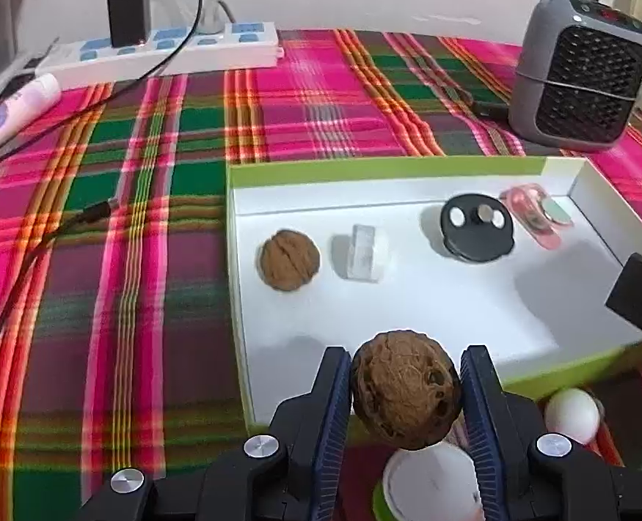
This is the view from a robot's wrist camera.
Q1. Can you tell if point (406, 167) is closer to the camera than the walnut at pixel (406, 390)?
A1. No

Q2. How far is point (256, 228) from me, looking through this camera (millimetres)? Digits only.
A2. 252

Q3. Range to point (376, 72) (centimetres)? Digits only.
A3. 42.3

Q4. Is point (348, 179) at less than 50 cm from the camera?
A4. Yes

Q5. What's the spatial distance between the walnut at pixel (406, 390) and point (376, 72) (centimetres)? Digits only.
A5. 39.0

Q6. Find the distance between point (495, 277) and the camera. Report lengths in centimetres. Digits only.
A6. 23.7

